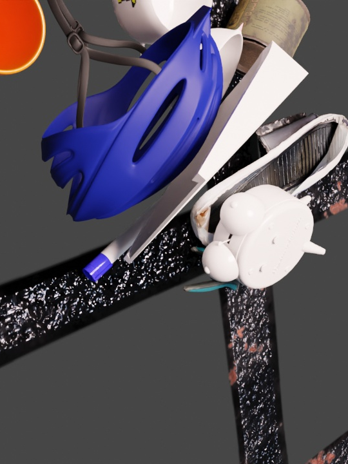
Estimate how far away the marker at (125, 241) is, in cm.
68.7
